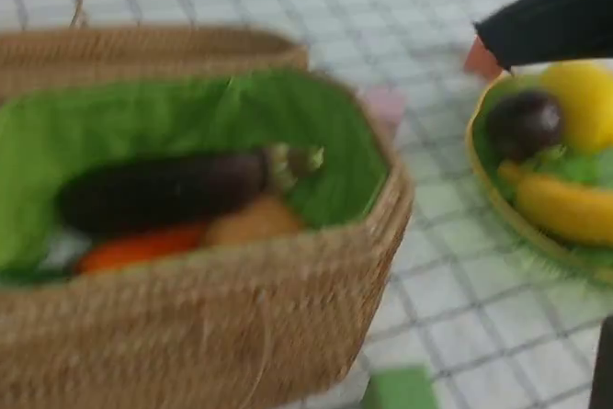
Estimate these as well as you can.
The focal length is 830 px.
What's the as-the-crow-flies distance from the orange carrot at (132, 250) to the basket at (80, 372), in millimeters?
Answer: 129 mm.
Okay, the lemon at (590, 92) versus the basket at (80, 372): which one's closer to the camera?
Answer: The basket.
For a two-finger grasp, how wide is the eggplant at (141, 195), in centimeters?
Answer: 4.2 cm.
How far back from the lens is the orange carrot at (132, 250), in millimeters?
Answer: 516 mm.
